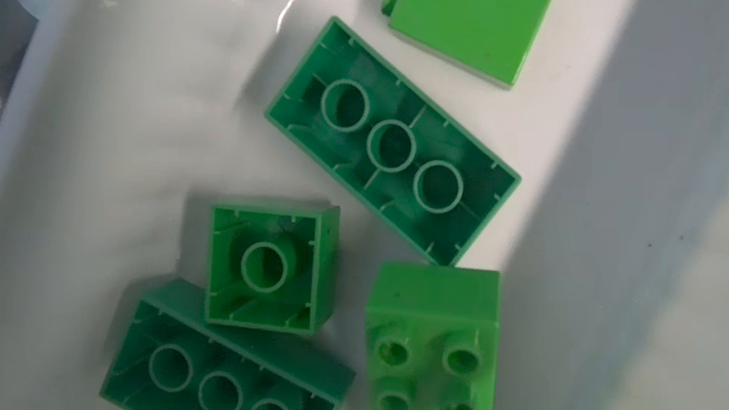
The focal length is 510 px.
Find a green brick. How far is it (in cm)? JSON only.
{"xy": [365, 122], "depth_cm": 13.7}
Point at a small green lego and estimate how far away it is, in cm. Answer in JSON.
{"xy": [471, 2], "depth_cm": 13.6}
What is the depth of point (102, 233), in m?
0.125
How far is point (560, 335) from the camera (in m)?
0.160
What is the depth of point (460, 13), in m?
0.136
